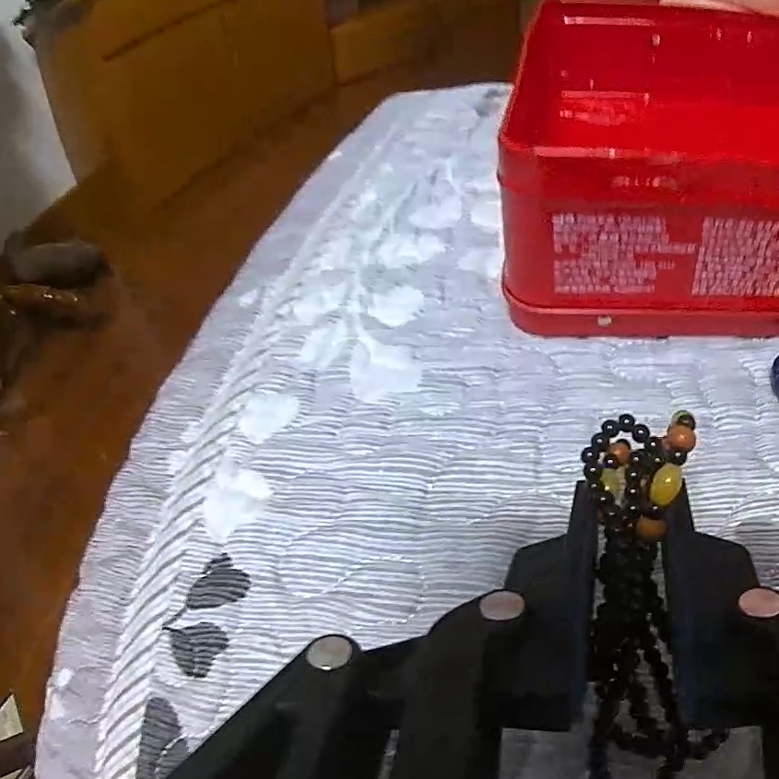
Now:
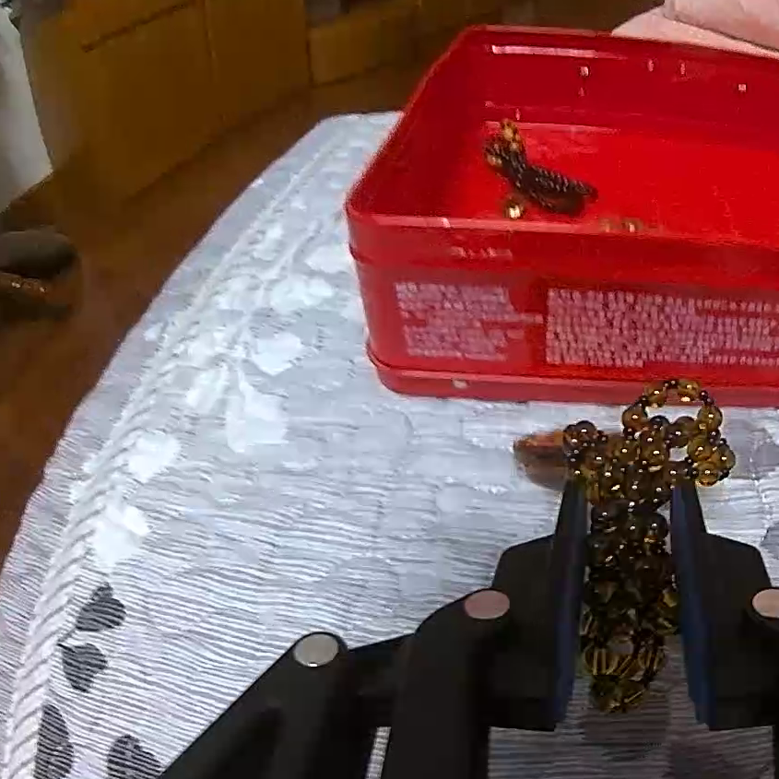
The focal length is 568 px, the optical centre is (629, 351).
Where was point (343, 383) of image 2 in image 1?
[474, 330]
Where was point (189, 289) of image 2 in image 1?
[282, 256]
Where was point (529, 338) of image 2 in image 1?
[679, 269]
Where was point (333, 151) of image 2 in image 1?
[411, 122]
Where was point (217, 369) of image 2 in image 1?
[331, 325]
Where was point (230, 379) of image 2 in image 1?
[348, 333]
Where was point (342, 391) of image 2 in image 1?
[474, 337]
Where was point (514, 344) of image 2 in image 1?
[664, 275]
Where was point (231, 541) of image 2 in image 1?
[374, 492]
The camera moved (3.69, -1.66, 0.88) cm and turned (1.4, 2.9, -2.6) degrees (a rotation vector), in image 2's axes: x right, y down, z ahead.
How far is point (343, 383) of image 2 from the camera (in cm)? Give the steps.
Match in image 1: (474, 330)
Lens distortion: too large to triangulate
Depth by eye ~ 17.9 cm
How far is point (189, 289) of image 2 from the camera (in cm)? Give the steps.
Match in image 1: (282, 256)
Lens distortion: too large to triangulate
Depth by eye ~ 19.6 cm
